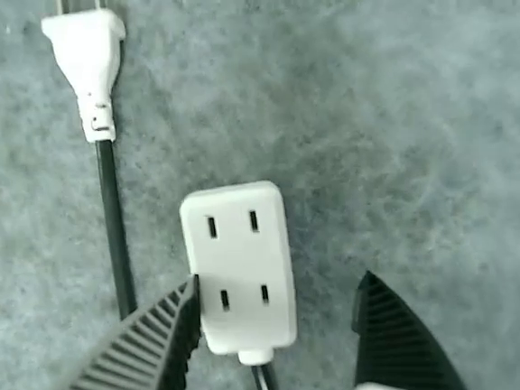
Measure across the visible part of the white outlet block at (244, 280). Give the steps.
True span: about 5.8 cm
Endpoints: (227, 186), (260, 363)
Span in pixels = sqrt((260 - 227)^2 + (363 - 186)^2) = 180 px
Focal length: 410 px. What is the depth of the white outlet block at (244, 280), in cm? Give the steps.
Depth = focal length * true span / span in pixels = 410 * 5.8 / 180 = 13.2 cm
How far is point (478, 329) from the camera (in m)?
0.137
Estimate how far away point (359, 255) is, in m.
0.138
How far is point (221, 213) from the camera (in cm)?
12.1
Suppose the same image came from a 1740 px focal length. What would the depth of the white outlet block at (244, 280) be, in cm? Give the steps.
Depth = focal length * true span / span in pixels = 1740 * 5.8 / 180 = 56.1 cm
